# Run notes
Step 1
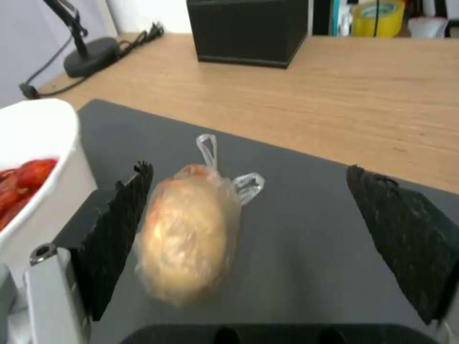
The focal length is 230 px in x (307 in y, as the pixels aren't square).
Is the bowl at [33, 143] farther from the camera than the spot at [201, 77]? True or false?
False
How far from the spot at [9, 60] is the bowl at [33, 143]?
Roughly 0.561 m.
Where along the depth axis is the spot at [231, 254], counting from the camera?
I'd say 0.203 m.
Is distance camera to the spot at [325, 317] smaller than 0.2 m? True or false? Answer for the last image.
True
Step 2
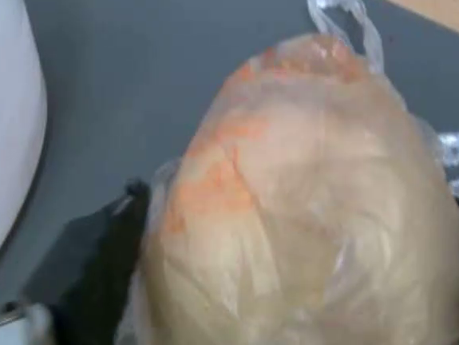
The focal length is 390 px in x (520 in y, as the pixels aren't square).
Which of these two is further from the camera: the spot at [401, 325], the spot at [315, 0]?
The spot at [315, 0] is the farther one.
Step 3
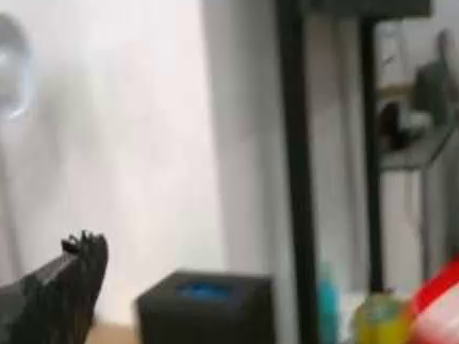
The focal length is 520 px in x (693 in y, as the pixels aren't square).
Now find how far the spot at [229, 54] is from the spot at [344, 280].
0.575 m
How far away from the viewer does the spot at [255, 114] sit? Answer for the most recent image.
0.974 m.
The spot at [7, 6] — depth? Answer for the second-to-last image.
That's 0.133 m.
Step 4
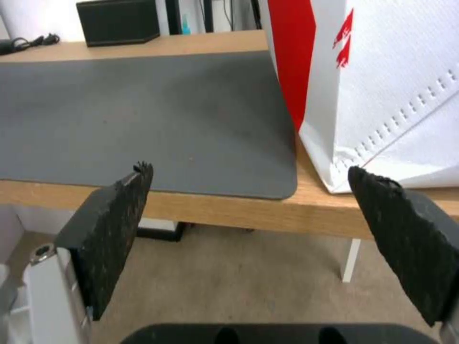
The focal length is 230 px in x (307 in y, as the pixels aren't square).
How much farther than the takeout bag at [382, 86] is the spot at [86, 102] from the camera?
Around 0.229 m deeper.
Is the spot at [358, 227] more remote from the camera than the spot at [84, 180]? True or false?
False
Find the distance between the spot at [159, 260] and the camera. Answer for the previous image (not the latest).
Depth: 0.974 m.
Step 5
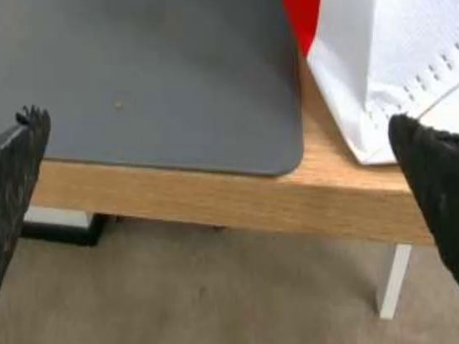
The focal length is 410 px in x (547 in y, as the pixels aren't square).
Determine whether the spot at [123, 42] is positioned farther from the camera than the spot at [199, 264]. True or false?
False
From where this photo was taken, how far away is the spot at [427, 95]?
Somewhere near 0.190 m.
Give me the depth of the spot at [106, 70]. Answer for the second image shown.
Roughly 0.184 m.
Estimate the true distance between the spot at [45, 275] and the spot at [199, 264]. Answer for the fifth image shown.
About 0.465 m apart.
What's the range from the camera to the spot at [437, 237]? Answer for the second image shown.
That's 0.085 m.
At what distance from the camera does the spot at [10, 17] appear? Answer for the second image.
0.135 m from the camera.
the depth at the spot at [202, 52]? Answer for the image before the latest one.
0.576 m or so.
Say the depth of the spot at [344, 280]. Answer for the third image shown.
Depth: 1.263 m.
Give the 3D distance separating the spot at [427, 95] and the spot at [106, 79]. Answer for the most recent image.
Best guess: 0.188 m.
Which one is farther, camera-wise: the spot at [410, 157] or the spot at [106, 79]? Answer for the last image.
It would be the spot at [106, 79].
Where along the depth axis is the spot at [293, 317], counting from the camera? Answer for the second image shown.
0.078 m or so.
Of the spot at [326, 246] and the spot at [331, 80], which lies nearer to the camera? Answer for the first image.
The spot at [326, 246] is closer.
